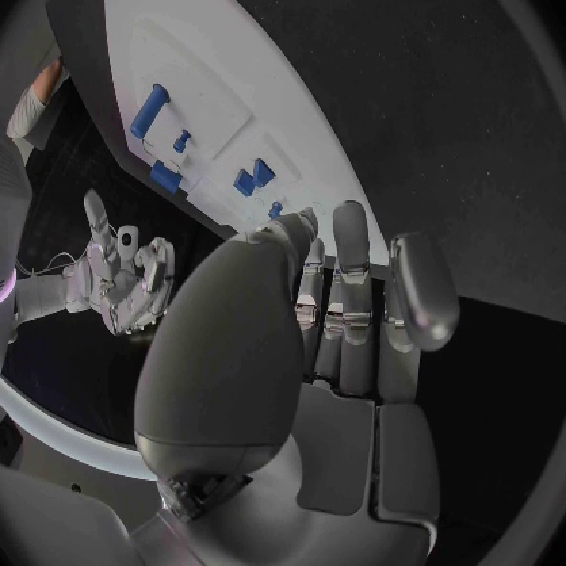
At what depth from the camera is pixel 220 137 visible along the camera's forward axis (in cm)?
15.7

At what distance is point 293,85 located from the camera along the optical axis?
0.095m

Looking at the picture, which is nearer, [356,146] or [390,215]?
[356,146]

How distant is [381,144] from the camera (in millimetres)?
110

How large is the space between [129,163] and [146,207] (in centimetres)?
63.4

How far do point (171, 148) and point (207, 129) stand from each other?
94mm

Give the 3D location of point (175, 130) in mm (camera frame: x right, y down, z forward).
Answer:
(-125, -142, 165)

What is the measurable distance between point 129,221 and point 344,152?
1144 mm

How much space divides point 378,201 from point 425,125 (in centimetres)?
8.4

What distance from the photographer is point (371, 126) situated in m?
0.103

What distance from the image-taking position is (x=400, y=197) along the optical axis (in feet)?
0.465

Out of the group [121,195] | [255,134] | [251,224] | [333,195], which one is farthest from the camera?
[121,195]

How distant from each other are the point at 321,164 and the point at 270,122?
54 millimetres

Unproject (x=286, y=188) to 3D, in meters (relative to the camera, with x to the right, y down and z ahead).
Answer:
(0.004, -0.089, 0.208)

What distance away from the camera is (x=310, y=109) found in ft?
0.349

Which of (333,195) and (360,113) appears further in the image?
(333,195)

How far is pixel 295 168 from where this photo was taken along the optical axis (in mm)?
168

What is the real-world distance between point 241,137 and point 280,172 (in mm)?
49

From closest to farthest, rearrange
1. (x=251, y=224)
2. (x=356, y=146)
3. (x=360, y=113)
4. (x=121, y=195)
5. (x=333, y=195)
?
1. (x=360, y=113)
2. (x=356, y=146)
3. (x=333, y=195)
4. (x=251, y=224)
5. (x=121, y=195)

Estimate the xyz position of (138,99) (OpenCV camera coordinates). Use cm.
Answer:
(-15.7, -16.0, 12.4)

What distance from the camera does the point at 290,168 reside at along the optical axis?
166mm

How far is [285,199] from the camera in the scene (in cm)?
23.2

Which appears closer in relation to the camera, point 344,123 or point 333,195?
point 344,123
